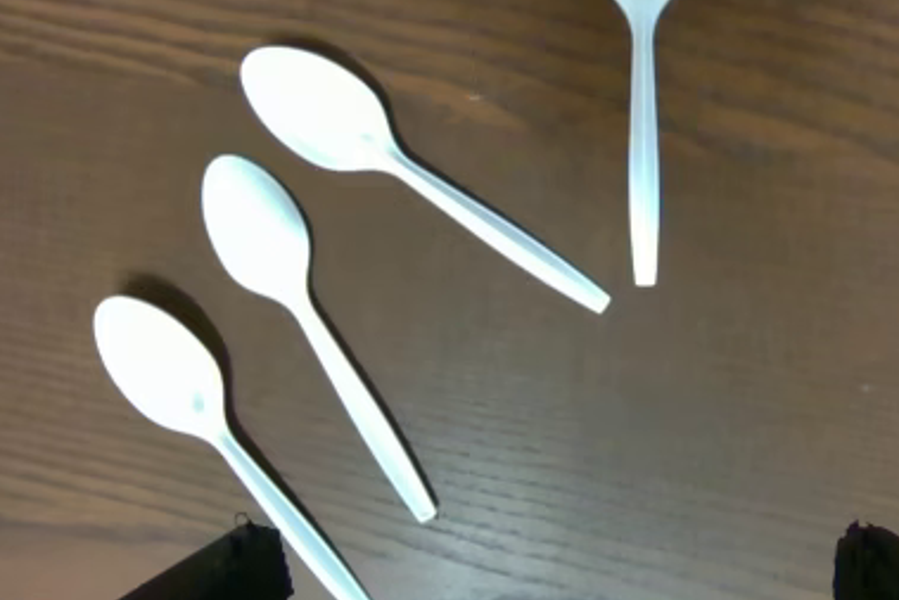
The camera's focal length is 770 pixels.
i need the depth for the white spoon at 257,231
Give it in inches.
12
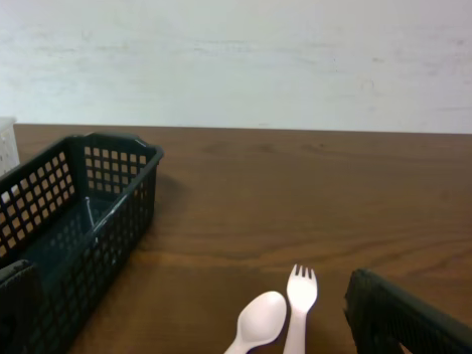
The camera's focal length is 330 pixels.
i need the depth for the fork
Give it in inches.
12
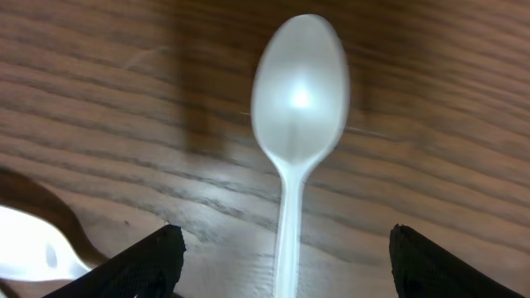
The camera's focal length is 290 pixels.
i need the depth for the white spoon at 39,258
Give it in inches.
5
